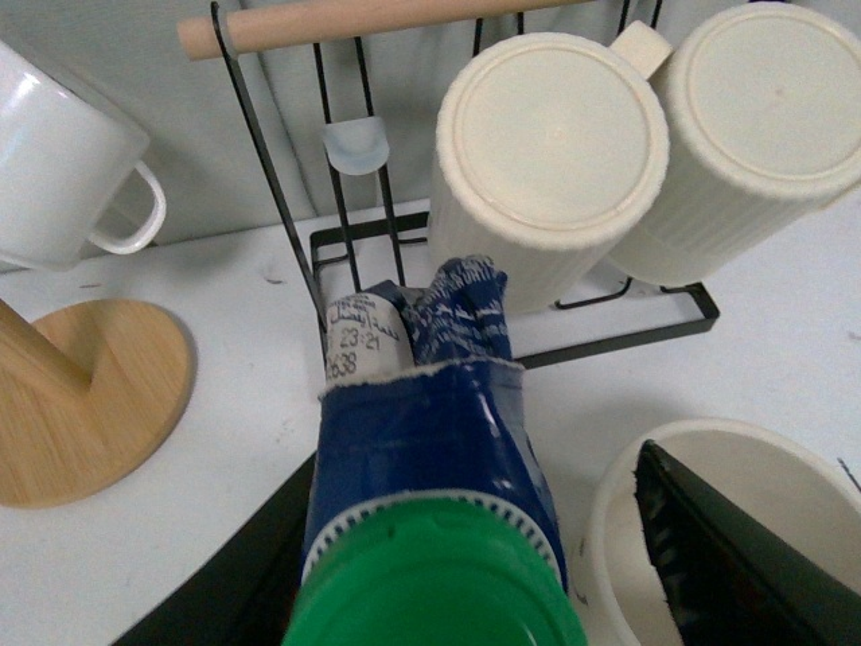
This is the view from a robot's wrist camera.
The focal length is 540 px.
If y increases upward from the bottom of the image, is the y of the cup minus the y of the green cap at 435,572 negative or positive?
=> positive
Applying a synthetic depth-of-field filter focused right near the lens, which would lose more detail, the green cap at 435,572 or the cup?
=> the cup
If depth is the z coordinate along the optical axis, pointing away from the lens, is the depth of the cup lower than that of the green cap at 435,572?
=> no
